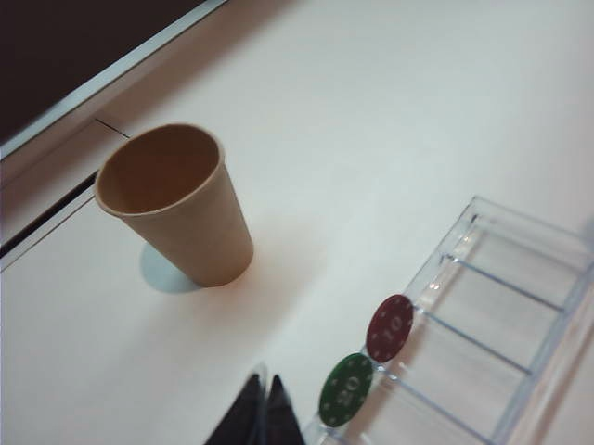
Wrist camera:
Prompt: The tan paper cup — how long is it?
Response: 4.2 inches

